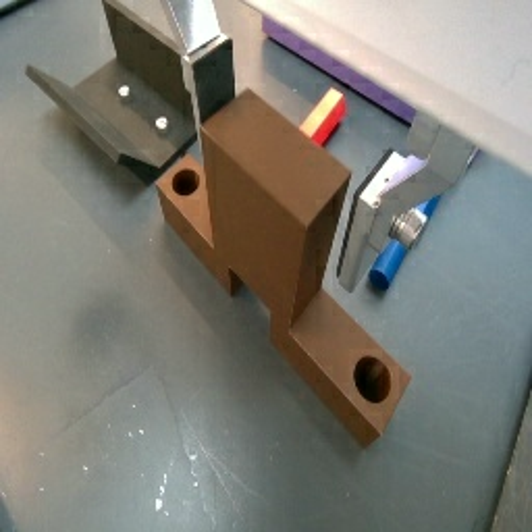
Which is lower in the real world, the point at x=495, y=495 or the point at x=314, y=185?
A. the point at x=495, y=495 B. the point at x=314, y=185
A. the point at x=495, y=495
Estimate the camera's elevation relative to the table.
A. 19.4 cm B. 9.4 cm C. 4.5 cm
A. 19.4 cm
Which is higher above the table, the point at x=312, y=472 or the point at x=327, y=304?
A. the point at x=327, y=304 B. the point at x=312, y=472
A. the point at x=327, y=304
